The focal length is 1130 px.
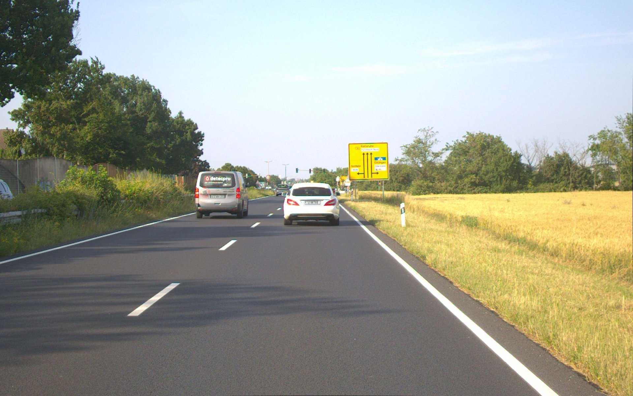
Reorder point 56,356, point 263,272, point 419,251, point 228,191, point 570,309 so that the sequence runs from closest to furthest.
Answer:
point 56,356 → point 570,309 → point 263,272 → point 419,251 → point 228,191

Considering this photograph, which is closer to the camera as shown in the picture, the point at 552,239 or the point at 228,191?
the point at 552,239

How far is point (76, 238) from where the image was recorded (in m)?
28.5

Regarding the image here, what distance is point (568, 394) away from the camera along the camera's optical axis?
8103mm

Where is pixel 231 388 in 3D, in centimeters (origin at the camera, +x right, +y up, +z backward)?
(-61, -142, -831)

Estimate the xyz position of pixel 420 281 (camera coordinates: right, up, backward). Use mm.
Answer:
(1585, -1308, -16897)

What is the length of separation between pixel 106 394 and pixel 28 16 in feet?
225

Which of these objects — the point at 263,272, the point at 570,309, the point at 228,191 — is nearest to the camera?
the point at 570,309

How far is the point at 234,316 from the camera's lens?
41.0 feet

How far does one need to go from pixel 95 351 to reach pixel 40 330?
150 cm

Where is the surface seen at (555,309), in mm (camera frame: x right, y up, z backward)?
(2840, -1348, -13331)

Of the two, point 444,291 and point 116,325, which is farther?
point 444,291

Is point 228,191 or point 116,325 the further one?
point 228,191

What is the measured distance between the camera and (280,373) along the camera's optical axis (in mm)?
8988

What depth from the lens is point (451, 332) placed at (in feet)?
37.4

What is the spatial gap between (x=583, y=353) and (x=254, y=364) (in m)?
2.75

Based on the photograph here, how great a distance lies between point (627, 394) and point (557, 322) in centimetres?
350

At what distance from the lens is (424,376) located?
346 inches

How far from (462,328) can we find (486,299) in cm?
299

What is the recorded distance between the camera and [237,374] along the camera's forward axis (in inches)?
351

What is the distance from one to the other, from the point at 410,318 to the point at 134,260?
31.2ft

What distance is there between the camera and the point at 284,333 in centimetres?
1131

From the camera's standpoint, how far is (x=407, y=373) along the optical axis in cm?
898
